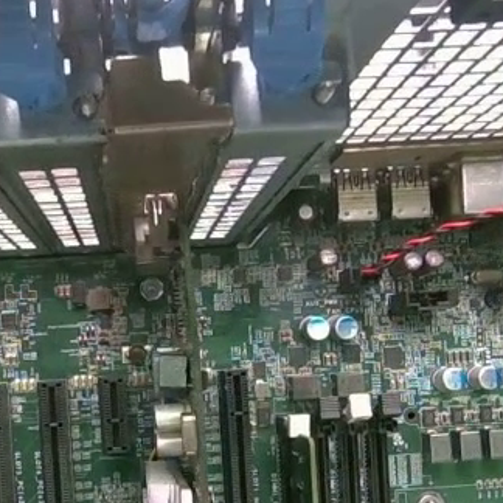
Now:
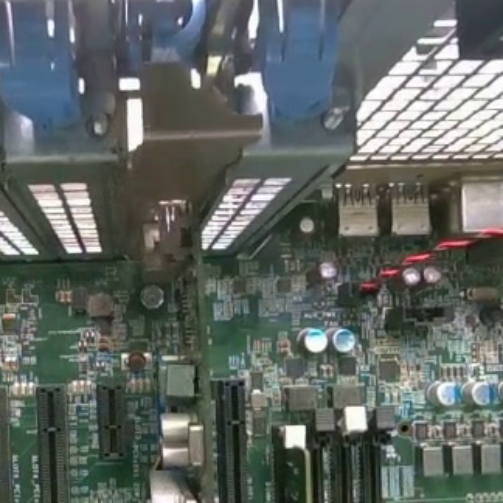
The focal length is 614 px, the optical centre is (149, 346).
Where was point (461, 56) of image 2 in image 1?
[456, 25]
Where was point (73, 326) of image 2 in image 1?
[73, 321]
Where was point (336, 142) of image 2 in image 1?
[328, 116]
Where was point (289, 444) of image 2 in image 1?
[294, 434]
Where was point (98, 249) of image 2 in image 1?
[95, 241]
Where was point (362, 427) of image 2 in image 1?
[367, 415]
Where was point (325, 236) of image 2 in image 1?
[325, 223]
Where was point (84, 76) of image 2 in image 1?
[70, 56]
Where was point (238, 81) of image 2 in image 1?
[226, 57]
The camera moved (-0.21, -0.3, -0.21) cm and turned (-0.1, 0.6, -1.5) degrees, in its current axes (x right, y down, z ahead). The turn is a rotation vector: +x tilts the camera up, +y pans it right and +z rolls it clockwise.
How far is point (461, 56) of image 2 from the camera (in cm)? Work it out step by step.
Match in image 1: (456, 25)
Lens distortion: too large to triangulate
Depth ≈ 9.3 cm
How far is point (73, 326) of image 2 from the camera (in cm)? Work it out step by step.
Match in image 1: (73, 321)
Lens distortion: small
Corrected for the turn = (73, 321) rotated by (0.1, -0.6, 1.5) degrees = (67, 318)
Parallax in y = 318 - 326 = -8 px, too small to triangulate
Depth ≈ 21.5 cm
